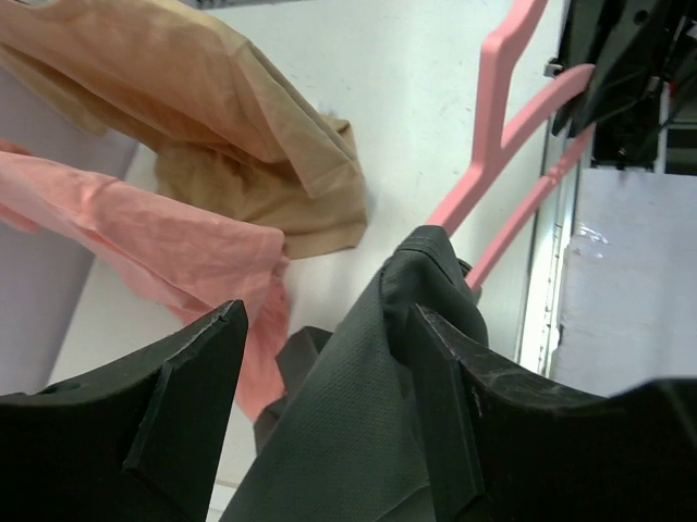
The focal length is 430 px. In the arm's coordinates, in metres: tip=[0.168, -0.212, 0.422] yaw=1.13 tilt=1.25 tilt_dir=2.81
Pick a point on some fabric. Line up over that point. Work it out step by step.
Fabric: pixel (156, 71)
Where the gripper would land: (445, 389)
Error right in the picture ≈ -0.243 m
Error up in the picture ≈ 0.306 m
Picture right, in the arm's axes = (cos(yaw), sin(yaw)) = (cos(1.13), sin(1.13)) = (0.427, 0.904)
Picture up, in the arm's axes = (-sin(yaw), cos(yaw)) = (-0.904, 0.427)
Move = error right × picture right + error up × picture up = -0.243 × (0.427, 0.904) + 0.306 × (-0.904, 0.427) = (-0.380, -0.089) m
New position = tip + move = (0.168, -0.212) + (-0.380, -0.089) = (-0.212, -0.301) m
Distance to move = √((-0.380)² + (-0.089)²) = 0.390 m
Lined up to begin with (within 0.02 m)? 0.390 ≥ 0.02, so no
